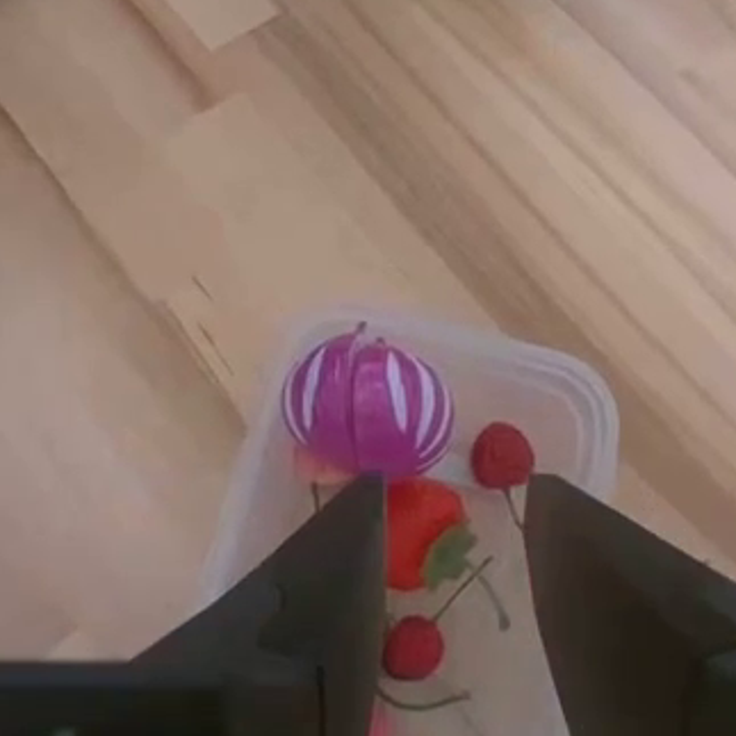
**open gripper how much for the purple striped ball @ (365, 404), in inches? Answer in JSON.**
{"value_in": 2}

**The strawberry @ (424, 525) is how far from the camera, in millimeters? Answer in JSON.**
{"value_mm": 258}

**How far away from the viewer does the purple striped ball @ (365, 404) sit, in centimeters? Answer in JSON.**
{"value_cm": 22}

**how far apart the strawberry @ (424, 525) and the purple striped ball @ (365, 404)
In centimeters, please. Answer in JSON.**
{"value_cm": 6}

